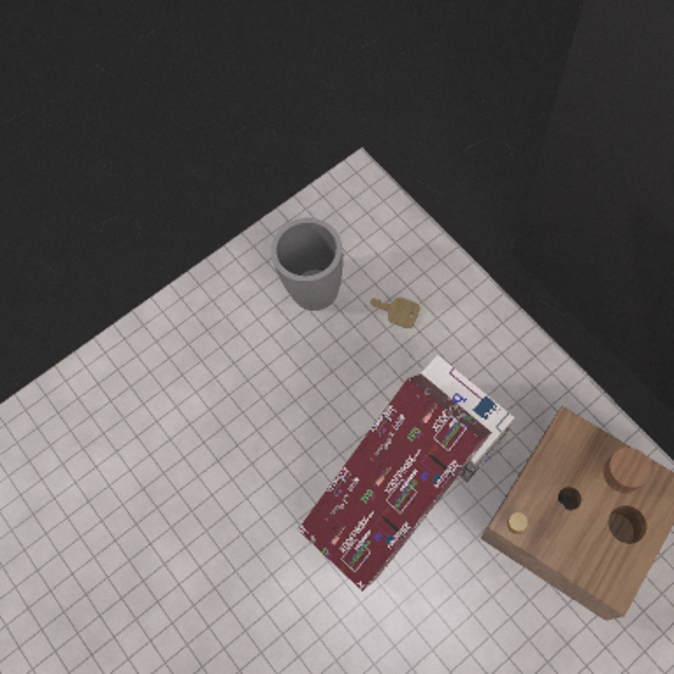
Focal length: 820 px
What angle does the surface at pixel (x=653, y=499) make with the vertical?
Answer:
90°
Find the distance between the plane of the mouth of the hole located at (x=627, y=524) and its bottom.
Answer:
3.4 centimeters
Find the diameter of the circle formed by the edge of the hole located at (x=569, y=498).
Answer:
1.7 centimeters
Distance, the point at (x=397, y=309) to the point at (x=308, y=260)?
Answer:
9.1 centimeters
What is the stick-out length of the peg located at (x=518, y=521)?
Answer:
1.3 centimeters
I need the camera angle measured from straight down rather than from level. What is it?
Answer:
22°
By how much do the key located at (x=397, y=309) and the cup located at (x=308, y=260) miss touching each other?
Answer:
3.0 centimeters
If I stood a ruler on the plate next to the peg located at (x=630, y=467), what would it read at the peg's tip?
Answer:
2.1 centimeters
